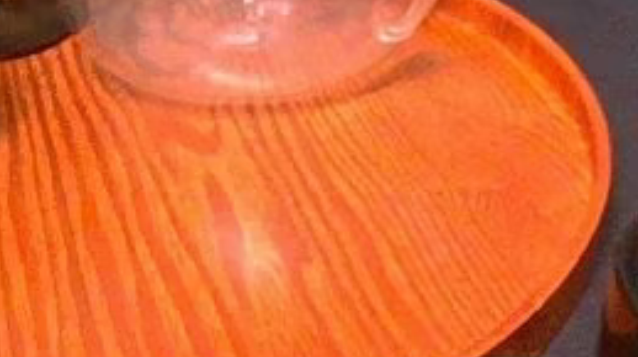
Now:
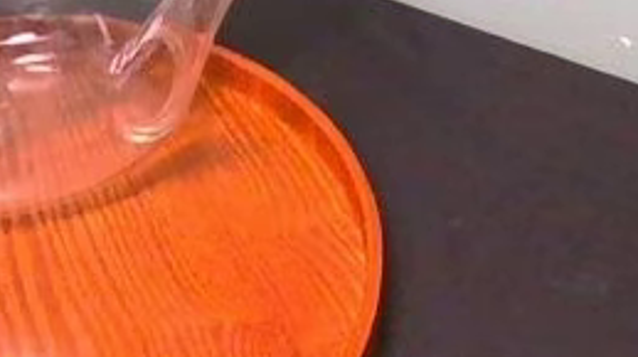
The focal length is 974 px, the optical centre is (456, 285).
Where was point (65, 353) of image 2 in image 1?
[336, 207]
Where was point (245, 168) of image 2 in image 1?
[467, 75]
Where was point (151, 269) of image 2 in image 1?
[398, 148]
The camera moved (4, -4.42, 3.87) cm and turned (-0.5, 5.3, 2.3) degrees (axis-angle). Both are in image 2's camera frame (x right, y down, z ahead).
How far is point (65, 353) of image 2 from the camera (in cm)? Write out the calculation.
Same point in image 1: (336, 207)
Lens distortion: small
With the camera's turn undone = (336, 207) rotated by (0.5, -5.3, -2.3) degrees = (240, 204)
Shift in x = 240 - 65 = 175 px
Pixels from centre = 240 - 456 = -216 px
Depth = (focal length * move right - pixels from centre * move ahead) / shift = (974 * 4 - (-216) * 3.87) / 175 = (3896 - (-835.92)) / 175 = 4731.92 / 175 = 27.0 cm
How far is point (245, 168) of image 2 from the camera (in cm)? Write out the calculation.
Same point in image 1: (467, 75)
Lens distortion: small
With the camera's turn undone = (467, 75) rotated by (0.5, -5.3, -2.3) degrees = (368, 67)
Shift in x = 368 - 245 = 123 px
Pixels from centre = 368 - 456 = -88 px
Depth = (focal length * move right - pixels from centre * move ahead) / shift = (974 * 4 - (-88) * 3.87) / 123 = (3896 - (-340.56)) / 123 = 4236.56 / 123 = 34.4 cm
